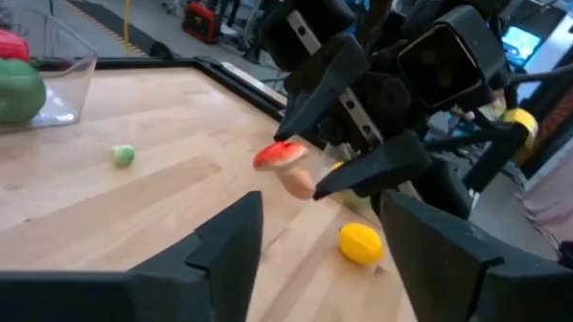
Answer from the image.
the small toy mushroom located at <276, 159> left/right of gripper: left
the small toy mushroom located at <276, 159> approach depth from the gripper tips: 41 mm
